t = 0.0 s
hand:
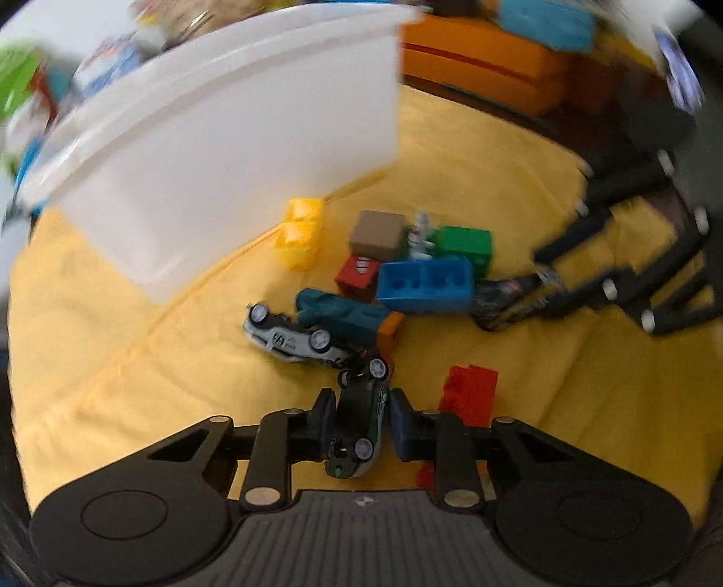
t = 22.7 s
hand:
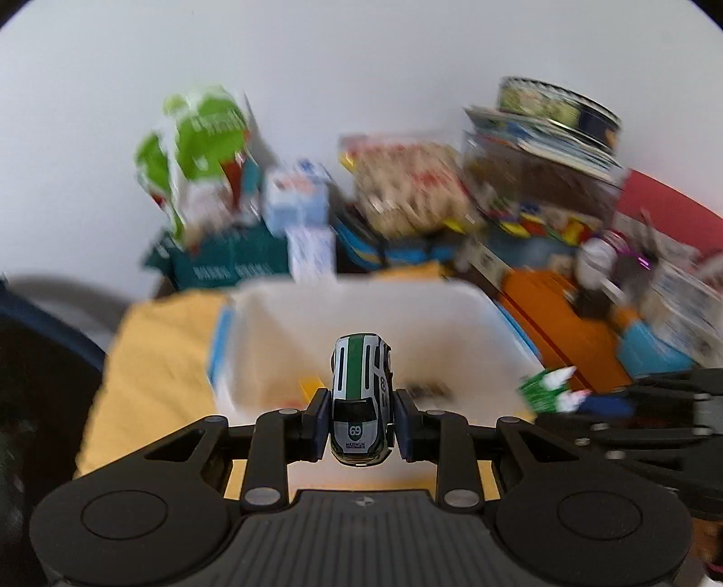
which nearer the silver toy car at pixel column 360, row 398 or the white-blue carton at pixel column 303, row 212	the silver toy car
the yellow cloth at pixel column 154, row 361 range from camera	15.0 inches
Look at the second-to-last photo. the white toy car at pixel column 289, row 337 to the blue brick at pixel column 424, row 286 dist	2.9 inches
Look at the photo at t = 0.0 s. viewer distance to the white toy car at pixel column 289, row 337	6.5 inches
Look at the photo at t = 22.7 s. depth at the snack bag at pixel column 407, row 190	21.7 inches
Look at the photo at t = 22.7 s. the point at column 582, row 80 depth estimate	23.5 inches
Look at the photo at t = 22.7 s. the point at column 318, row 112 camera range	22.4 inches
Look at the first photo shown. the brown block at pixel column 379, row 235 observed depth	7.4 inches
